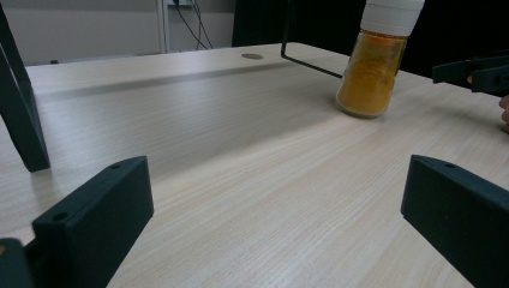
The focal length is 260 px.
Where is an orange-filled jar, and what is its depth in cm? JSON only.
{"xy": [391, 15], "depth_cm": 34.1}
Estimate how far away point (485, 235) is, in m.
0.065
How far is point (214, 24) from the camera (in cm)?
179.0
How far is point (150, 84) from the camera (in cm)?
45.0
